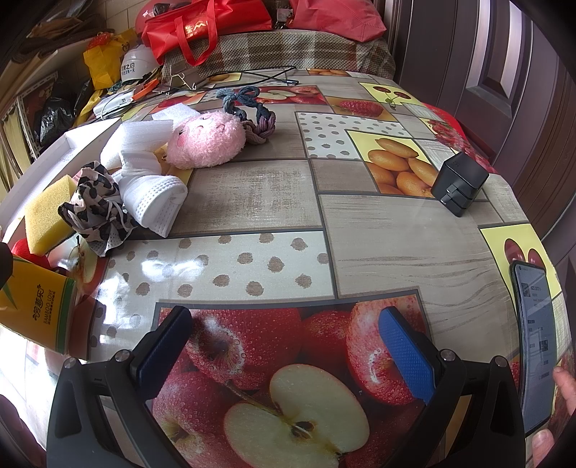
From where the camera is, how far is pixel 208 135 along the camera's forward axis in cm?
15.3

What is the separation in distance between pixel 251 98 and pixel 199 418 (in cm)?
25.1

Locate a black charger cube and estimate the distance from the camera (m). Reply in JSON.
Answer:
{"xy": [459, 181], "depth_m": 0.142}

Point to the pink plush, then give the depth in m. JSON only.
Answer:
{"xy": [205, 140], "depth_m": 0.154}

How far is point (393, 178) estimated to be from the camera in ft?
0.605

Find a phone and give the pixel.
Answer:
(536, 338)

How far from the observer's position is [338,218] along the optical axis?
0.498ft

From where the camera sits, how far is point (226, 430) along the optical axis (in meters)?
0.075

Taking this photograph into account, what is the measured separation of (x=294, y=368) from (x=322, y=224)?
3.63 inches

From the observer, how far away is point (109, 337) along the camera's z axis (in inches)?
3.79

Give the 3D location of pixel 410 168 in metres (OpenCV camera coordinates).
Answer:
(0.133, -0.080, 0.199)

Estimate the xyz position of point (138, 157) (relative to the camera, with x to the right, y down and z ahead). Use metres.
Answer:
(-0.118, -0.070, 0.141)

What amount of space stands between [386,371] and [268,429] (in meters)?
0.066

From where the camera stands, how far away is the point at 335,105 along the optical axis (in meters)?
0.285

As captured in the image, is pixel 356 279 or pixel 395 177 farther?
pixel 395 177

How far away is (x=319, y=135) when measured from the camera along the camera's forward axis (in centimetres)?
22.4

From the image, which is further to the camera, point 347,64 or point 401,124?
point 347,64

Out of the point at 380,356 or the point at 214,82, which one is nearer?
the point at 380,356

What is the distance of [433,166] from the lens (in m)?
0.206

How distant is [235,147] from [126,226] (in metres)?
0.107
